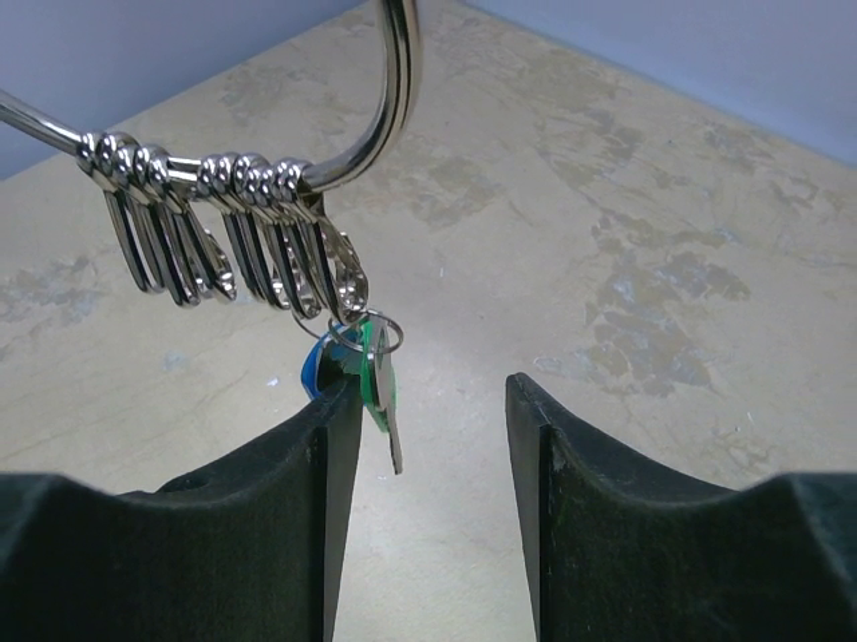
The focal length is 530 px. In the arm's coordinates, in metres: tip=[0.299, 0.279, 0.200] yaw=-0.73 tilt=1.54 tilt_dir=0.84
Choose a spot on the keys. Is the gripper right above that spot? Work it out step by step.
Keys: pixel (368, 381)
Going straight down, the gripper lands at: (467, 551)
Error right in the image ≈ -0.017 m
Error up in the image ≈ -0.004 m
Image right, in the arm's axes = (cos(yaw), sin(yaw)) = (cos(-0.73), sin(-0.73)) = (0.745, -0.667)
Image up, in the arm's axes = (-sin(yaw), cos(yaw)) = (0.667, 0.745)
Move = error right × image right + error up × image up = -0.017 × (0.745, -0.667) + (-0.004) × (0.667, 0.745) = (-0.015, 0.008) m
New position = tip + move = (0.299, 0.279) + (-0.015, 0.008) = (0.284, 0.287) m
Distance to move = √((-0.015)² + 0.008²) = 0.017 m
Lined up (within 0.02 m)? 0.017 < 0.02, so yes
